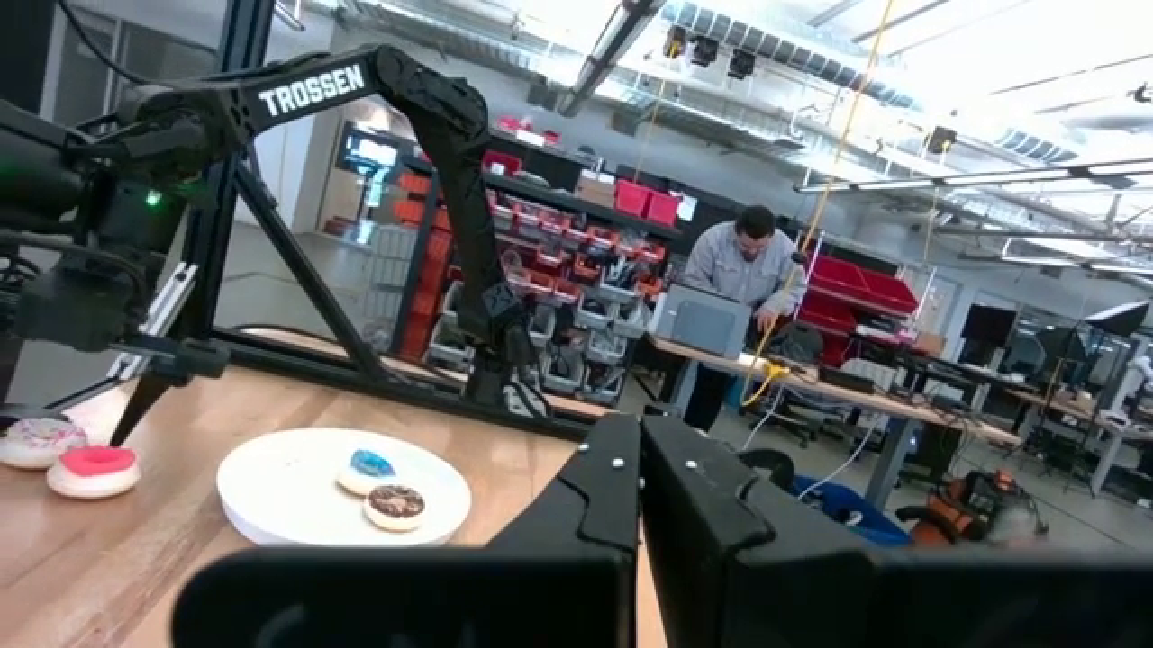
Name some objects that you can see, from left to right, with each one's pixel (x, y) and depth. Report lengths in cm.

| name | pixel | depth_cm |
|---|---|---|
| pink frosted donut | [27, 443] | 40.7 |
| pink frosted donut | [87, 472] | 38.9 |
| white plate | [276, 488] | 44.4 |
| blue frosted donut | [366, 463] | 51.8 |
| chocolate frosted donut | [391, 506] | 46.3 |
| red storage bin | [566, 292] | 229.7 |
| cardboard box | [599, 189] | 229.4 |
| red storage bin | [600, 238] | 227.9 |
| red storage bin | [629, 198] | 229.0 |
| red storage bin | [662, 209] | 230.4 |
| gray box | [705, 321] | 227.1 |
| blue bin | [874, 526] | 247.9 |

